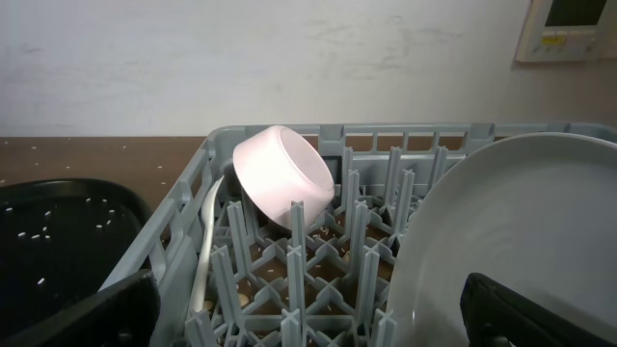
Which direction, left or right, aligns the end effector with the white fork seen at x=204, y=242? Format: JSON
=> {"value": "left"}
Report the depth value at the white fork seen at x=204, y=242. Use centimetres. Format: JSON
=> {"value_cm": 31.1}
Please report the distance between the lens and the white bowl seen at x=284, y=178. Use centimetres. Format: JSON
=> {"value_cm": 29.1}
